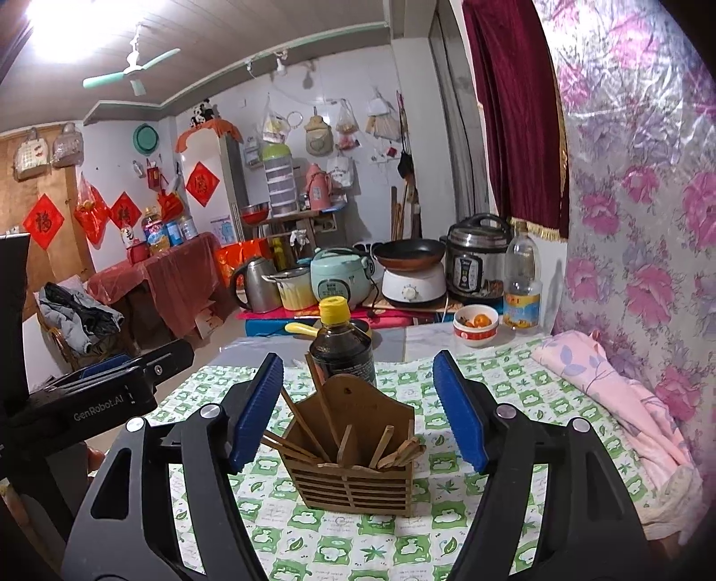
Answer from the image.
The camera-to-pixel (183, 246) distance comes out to 5.4 feet.
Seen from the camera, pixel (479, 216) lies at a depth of 2.8 feet.
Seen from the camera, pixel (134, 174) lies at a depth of 6.3 feet.
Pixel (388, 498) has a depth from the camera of 0.8 feet.
